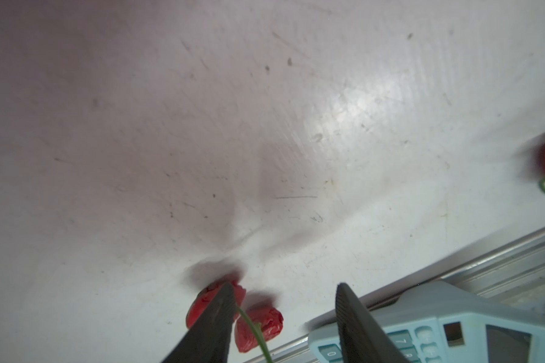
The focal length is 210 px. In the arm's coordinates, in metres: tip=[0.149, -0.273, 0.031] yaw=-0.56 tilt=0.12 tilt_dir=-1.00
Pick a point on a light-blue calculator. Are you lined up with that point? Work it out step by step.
Light-blue calculator: pixel (449, 333)
Where the gripper would land: (277, 252)
Error right in the image ≈ 0.112 m
Error up in the image ≈ -0.058 m
Image right, in the arm's axes = (cos(yaw), sin(yaw)) = (cos(-0.56), sin(-0.56)) = (0.847, -0.531)
Image up, in the arm's axes = (-sin(yaw), cos(yaw)) = (0.531, 0.847)
Move = error right * image right + error up * image up = 0.112 * (0.847, -0.531) + (-0.058) * (0.531, 0.847) = (0.064, -0.109) m
Target = tip + move = (0.149, -0.273) + (0.064, -0.109) = (0.213, -0.382) m
Distance to move = sqrt(0.064^2 + (-0.109)^2) = 0.126 m
Lined up (within 0.02 m)? 0.126 >= 0.02, so no
